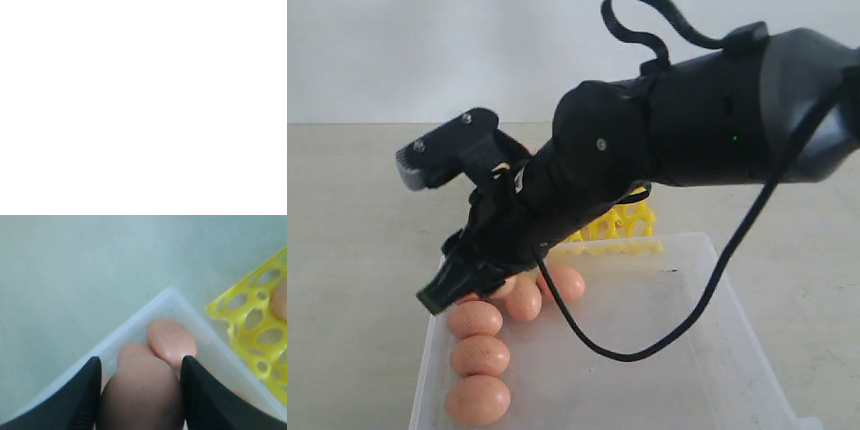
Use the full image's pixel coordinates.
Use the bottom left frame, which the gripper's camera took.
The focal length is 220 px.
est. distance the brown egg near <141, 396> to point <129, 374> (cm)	1
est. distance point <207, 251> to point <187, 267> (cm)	4
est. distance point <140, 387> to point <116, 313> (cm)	19
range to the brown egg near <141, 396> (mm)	92
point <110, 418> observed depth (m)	0.09
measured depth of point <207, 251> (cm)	30
